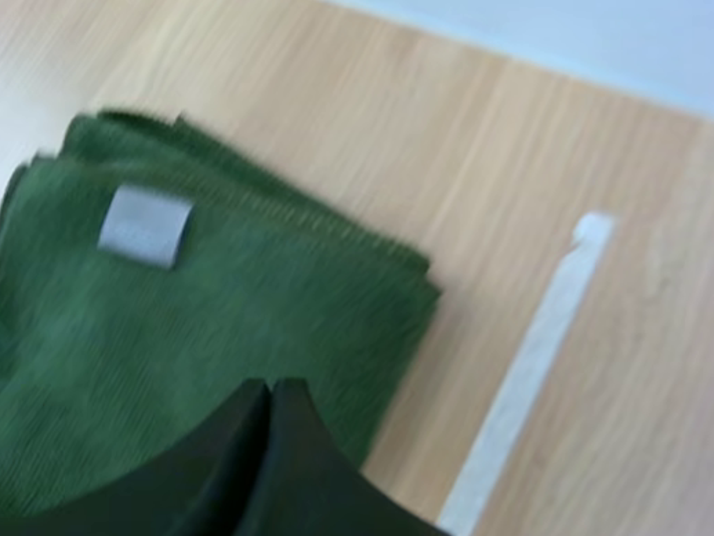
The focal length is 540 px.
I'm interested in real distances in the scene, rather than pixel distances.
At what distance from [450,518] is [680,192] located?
150 millimetres

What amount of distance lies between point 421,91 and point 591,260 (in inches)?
4.07

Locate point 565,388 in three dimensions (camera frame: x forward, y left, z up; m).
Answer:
(0.196, -0.075, -0.043)

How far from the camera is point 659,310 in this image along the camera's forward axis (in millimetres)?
198

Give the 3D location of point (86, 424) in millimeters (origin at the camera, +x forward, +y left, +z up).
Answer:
(190, 98, -57)

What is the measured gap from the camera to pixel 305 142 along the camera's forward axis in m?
0.243

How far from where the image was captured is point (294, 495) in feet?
0.219

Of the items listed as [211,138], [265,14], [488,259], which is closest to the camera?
[488,259]

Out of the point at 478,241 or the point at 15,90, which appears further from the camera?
the point at 15,90

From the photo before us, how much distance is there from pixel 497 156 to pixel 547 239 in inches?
1.62

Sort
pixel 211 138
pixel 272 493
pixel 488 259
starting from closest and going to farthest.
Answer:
pixel 272 493 < pixel 488 259 < pixel 211 138

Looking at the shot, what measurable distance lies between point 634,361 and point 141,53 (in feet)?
0.891

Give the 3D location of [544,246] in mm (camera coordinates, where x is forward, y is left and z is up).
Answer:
(212, -73, 8)

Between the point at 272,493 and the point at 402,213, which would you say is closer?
the point at 272,493

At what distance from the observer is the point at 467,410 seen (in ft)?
0.650

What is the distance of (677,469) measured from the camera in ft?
0.600

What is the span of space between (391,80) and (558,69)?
0.073 metres

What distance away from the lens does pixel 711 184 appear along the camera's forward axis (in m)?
0.209

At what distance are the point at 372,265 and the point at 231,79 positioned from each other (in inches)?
5.49

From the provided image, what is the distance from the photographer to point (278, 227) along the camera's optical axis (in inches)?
7.57

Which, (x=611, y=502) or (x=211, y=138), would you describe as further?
(x=211, y=138)

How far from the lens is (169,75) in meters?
0.268

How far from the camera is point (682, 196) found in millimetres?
209
